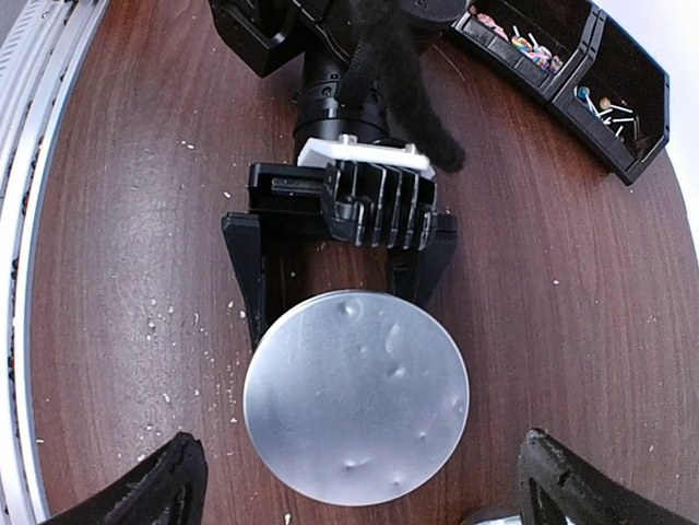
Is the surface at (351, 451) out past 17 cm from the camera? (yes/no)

No.

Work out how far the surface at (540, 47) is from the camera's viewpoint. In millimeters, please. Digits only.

348

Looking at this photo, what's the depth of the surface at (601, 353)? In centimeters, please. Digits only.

27.4

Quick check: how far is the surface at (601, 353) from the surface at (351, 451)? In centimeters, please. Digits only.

26.6

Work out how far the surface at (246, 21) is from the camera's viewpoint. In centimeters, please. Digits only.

18.1

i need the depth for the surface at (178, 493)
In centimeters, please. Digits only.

7.8

